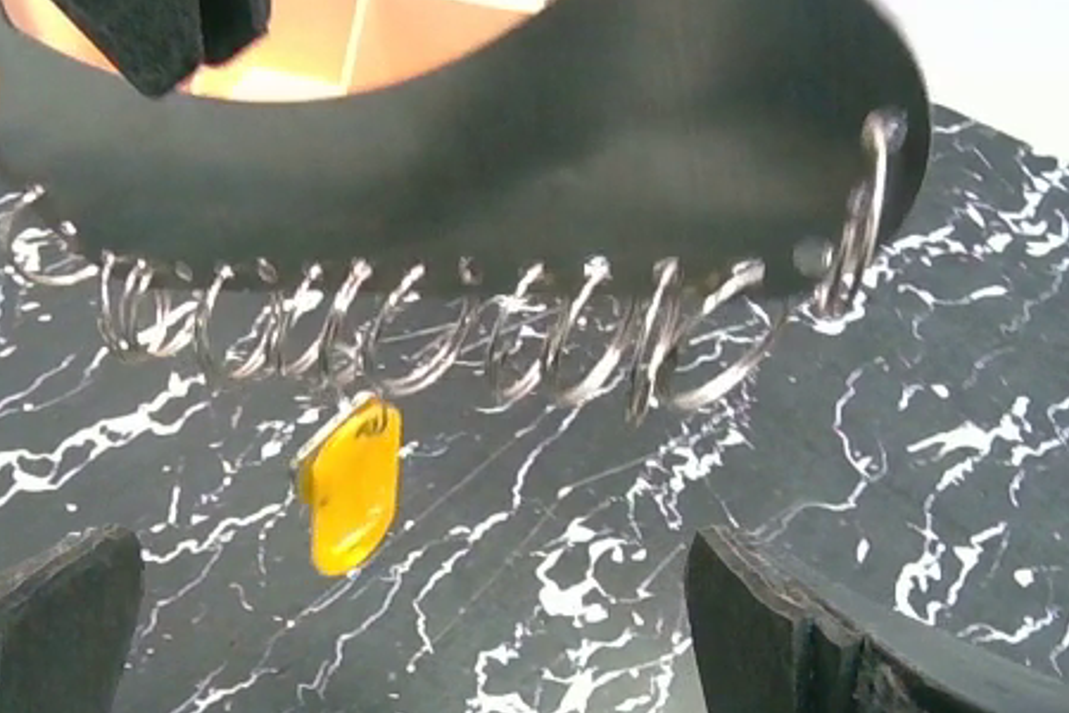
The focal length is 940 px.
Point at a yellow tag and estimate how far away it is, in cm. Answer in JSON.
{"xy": [348, 464], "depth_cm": 18.0}
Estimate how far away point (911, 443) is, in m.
0.386
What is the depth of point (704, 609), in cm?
14.0
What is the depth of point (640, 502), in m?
0.371
